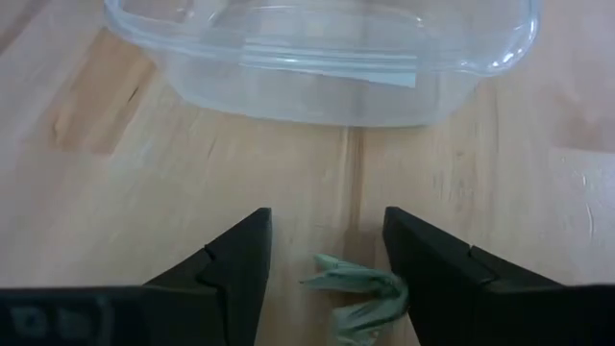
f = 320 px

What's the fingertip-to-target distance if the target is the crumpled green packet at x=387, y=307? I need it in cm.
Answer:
3.1 centimetres.
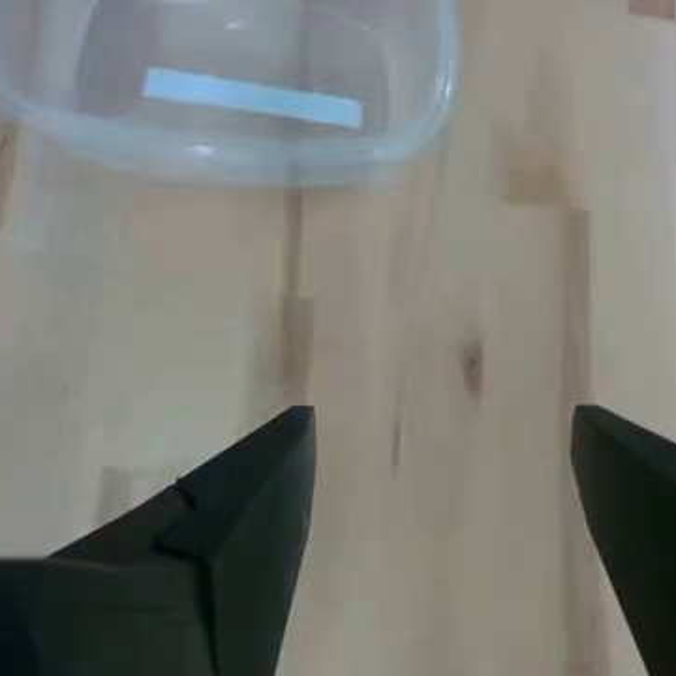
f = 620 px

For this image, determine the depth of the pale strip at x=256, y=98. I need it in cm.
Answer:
23.5 centimetres.
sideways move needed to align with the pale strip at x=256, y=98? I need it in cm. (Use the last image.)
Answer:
6.5 centimetres left.
